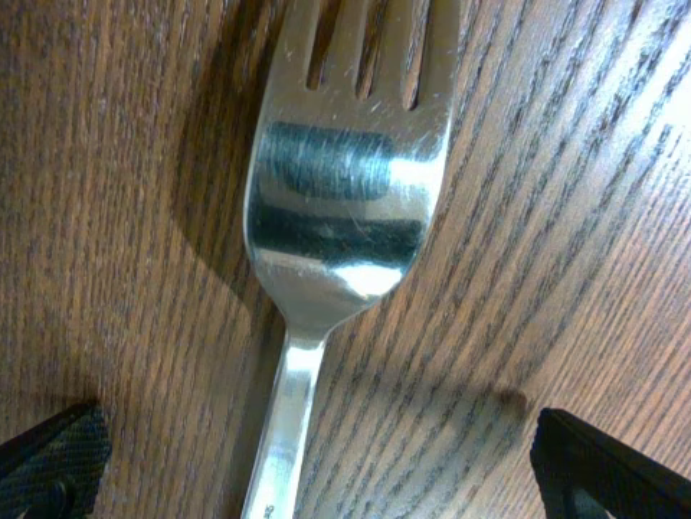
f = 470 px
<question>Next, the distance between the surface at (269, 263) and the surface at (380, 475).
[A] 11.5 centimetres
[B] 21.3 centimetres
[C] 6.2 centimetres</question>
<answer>[C] 6.2 centimetres</answer>
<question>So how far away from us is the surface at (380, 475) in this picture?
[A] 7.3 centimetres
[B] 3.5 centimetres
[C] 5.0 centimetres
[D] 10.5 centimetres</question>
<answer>[D] 10.5 centimetres</answer>
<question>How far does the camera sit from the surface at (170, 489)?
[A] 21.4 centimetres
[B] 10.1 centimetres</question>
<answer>[B] 10.1 centimetres</answer>
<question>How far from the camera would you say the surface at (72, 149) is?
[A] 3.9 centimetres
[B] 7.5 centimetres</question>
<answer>[B] 7.5 centimetres</answer>
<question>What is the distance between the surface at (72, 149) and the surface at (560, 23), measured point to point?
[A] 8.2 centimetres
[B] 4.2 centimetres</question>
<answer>[A] 8.2 centimetres</answer>
